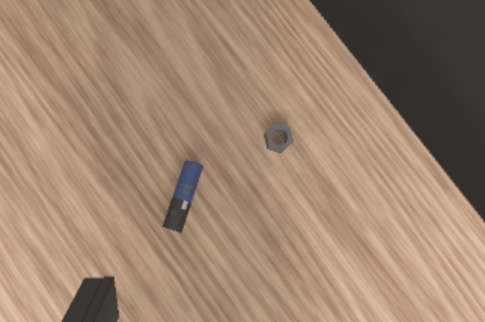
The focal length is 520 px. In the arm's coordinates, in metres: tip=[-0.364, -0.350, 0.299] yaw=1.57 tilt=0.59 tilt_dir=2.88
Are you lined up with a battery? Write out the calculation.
Battery: at (183, 196)
Where the gripper would land: (213, 261)
Gap right in the picture ≈ -0.022 m
Gap up in the picture ≈ 0.045 m
Picture right, in the arm's axes = (cos(yaw), sin(yaw)) = (cos(1.57), sin(1.57)) = (0.001, 1.000)
Picture up, in the arm's axes = (-sin(yaw), cos(yaw)) = (-1.000, 0.001)
Move = gap right * picture right + gap up * picture up = -0.022 * (0.001, 1.000) + 0.045 * (-1.000, 0.001) = (-0.045, -0.022) m
Target = tip + move = (-0.364, -0.350) + (-0.045, -0.022) = (-0.409, -0.372) m
Distance to move = sqrt((-0.045)^2 + (-0.022)^2) = 0.050 m
Lined up (within 0.02 m)? 0.050 >= 0.02, so no
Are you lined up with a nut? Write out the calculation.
Nut: at (277, 130)
Where the gripper would land: (213, 261)
Gap right in the picture ≈ 0.048 m
Gap up in the picture ≈ 0.095 m
Picture right, in the arm's axes = (cos(yaw), sin(yaw)) = (cos(1.57), sin(1.57)) = (0.001, 1.000)
Picture up, in the arm's axes = (-sin(yaw), cos(yaw)) = (-1.000, 0.001)
Move = gap right * picture right + gap up * picture up = 0.048 * (0.001, 1.000) + 0.095 * (-1.000, 0.001) = (-0.095, 0.048) m
Target = tip + move = (-0.364, -0.350) + (-0.095, 0.048) = (-0.459, -0.302) m
Distance to move = sqrt((-0.095)^2 + 0.048^2) = 0.106 m
Lined up (within 0.02 m)? 0.106 >= 0.02, so no
